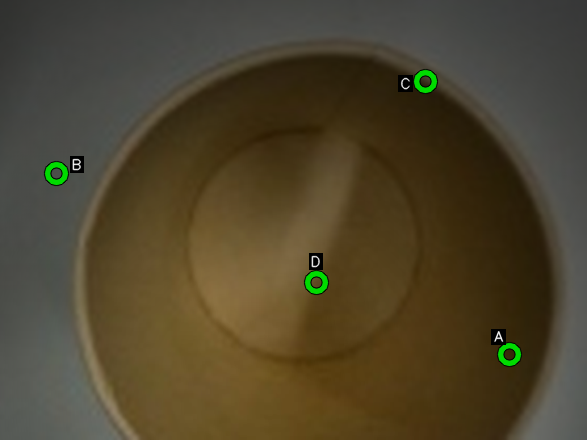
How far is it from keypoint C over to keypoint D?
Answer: 3.5 inches
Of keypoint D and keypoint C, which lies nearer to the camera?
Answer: Keypoint C
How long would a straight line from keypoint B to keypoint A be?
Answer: 4.5 inches
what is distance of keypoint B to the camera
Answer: 8.3 inches
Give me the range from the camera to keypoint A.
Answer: 5.8 inches
